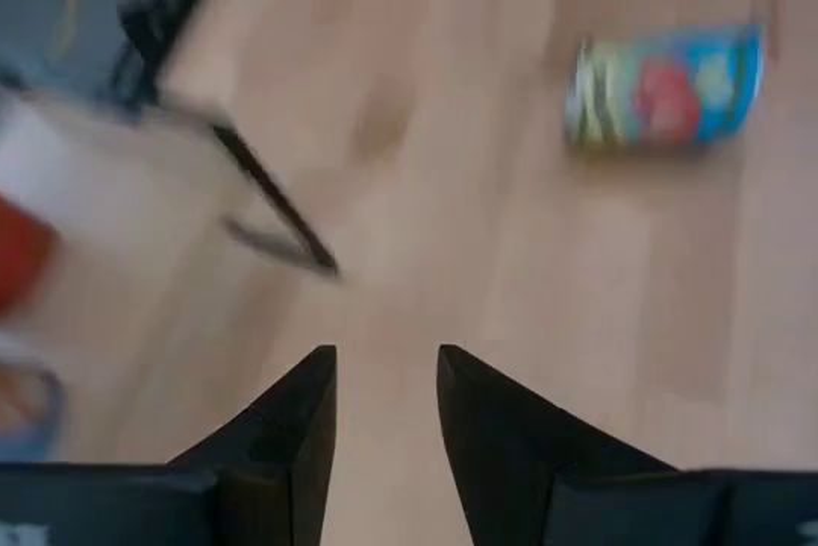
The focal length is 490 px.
Work out how much the end effector should move sideways and vertically to point at the can at (x=662, y=88). Tell me briefly.
=> Go 7.3 in right and 2.5 in up.
find the forward offset of the can at (x=662, y=88) from the fingertips along the tool axis
Tell me briefly.
=> 8.6 in ahead.
